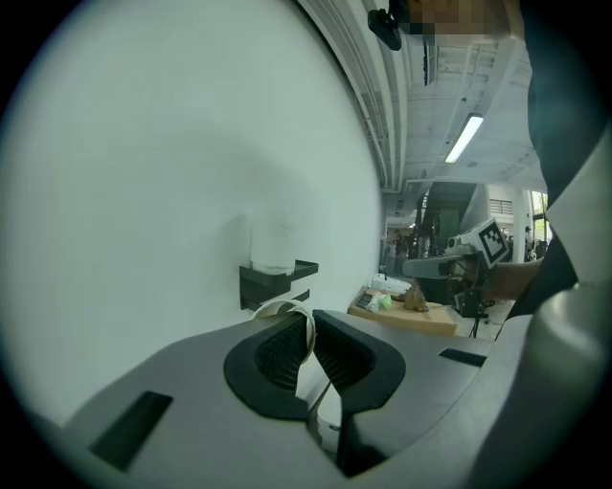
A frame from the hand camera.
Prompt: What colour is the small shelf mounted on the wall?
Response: Black

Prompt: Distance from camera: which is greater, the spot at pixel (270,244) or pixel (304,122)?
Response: pixel (304,122)

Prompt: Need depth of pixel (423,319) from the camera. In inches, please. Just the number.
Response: 32.8

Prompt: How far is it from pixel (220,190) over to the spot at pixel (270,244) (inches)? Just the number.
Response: 5.3

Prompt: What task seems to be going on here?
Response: The gripper seems to be holding a pale ring-shaped item near a small black shelf on the wall.

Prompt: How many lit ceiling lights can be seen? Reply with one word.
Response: One

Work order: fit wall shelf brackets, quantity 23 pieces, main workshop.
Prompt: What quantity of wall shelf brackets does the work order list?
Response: 23 pieces

